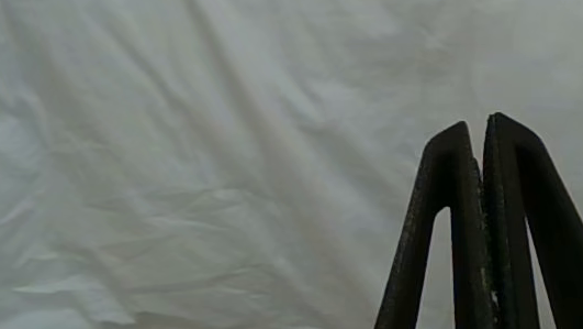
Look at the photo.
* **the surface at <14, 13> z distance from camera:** 0.55 m
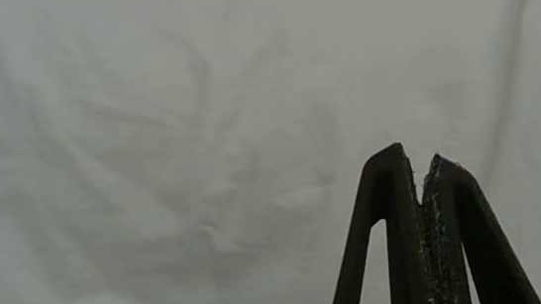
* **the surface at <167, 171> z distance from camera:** 0.34 m
